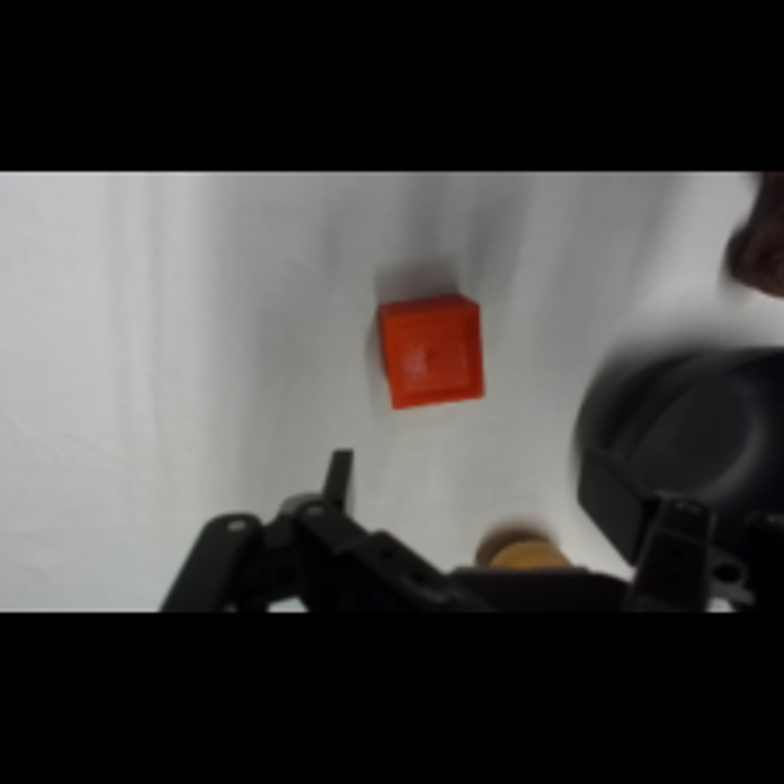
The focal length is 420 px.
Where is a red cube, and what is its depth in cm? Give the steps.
Position in the image: (432, 348)
Endpoints: (382, 356), (482, 344)
Apparent size = √((482 − 382)² + (356 − 344)²) = 101 px
True size ≈ 5.8 cm
Distance = focal length × true size ÷ apparent size = 420 × 5.8 ÷ 101 = 24.1 cm
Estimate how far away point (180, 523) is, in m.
0.331
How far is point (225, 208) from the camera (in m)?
0.259
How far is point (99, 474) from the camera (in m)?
0.315
